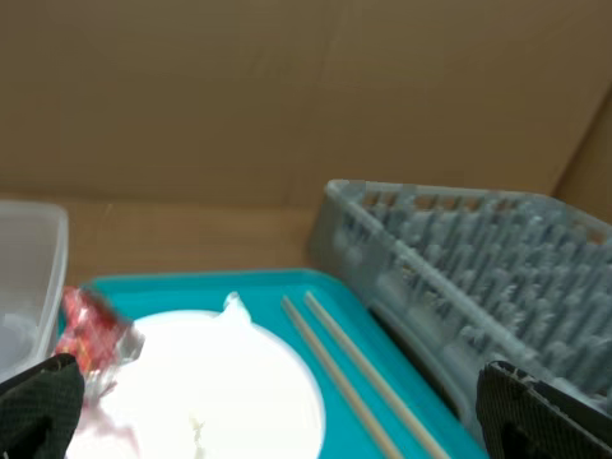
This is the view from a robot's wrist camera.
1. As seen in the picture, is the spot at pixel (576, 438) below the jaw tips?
Yes
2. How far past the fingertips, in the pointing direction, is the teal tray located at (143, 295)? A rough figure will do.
Approximately 0.27 metres
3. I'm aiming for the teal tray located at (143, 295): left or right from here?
Left
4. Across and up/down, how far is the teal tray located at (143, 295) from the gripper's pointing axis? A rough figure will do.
0.14 metres to the left / 0.17 metres down
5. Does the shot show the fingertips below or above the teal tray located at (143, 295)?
Below
